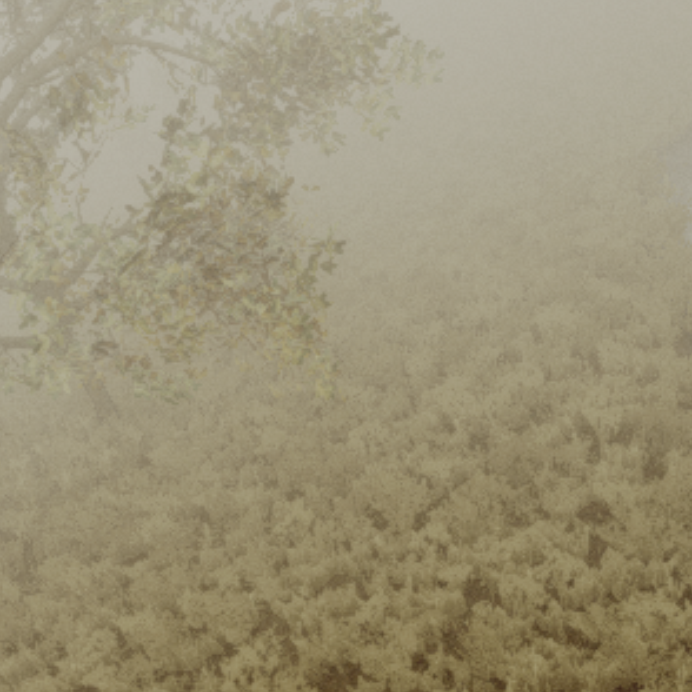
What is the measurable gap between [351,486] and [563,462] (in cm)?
264

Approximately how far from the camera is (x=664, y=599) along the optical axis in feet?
23.7

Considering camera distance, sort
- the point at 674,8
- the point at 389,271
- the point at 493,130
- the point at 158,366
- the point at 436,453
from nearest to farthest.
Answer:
the point at 436,453
the point at 158,366
the point at 389,271
the point at 493,130
the point at 674,8

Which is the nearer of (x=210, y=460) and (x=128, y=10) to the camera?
(x=128, y=10)

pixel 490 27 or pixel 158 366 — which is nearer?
pixel 158 366

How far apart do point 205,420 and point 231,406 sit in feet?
1.81

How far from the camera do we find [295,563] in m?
8.81

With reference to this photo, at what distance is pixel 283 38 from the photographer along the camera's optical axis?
10443 mm

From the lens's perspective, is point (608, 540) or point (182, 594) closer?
point (608, 540)

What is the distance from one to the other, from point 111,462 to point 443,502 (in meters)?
5.38

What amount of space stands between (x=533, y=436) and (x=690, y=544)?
247 centimetres

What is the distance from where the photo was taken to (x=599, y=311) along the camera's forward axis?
1290 centimetres

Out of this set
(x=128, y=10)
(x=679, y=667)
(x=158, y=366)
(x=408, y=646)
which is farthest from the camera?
(x=158, y=366)

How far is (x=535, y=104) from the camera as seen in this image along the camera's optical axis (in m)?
24.0

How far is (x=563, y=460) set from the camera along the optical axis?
930cm

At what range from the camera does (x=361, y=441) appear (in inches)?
410

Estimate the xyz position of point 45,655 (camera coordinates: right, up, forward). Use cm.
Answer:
(-369, -381, 838)

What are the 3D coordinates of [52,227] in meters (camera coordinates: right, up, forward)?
(-3.39, 1.33, 8.59)

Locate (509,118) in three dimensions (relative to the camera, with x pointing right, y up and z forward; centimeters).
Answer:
(436, 611, 2360)

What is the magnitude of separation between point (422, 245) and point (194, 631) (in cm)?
1060

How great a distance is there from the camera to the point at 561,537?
821cm

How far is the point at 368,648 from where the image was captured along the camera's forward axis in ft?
23.1

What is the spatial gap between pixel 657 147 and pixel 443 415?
1110 cm
